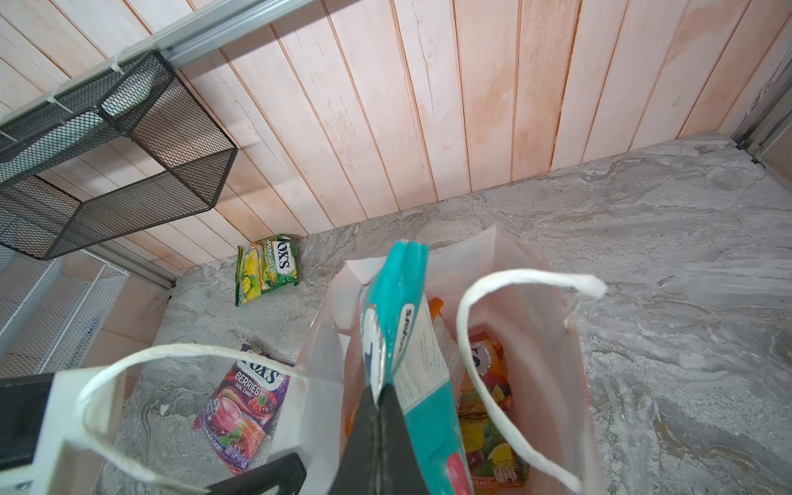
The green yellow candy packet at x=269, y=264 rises 0.045 meters from the table.
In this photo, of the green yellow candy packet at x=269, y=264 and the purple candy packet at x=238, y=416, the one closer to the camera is the purple candy packet.
